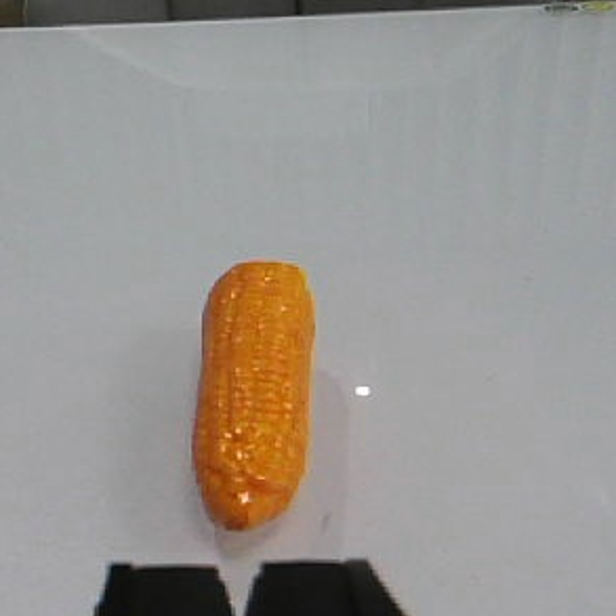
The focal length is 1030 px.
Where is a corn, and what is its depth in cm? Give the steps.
Position in the image: (253, 421)
Edges: (200, 392), (307, 398)
Apparent size = √((307 − 200)² + (398 − 392)²) = 107 px
True size ≈ 3.7 cm
Depth = focal length × true size / apparent size = 1030 × 3.7 / 107 = 35.6 cm
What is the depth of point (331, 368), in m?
0.427
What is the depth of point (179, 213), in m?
0.559
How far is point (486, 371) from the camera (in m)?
0.421
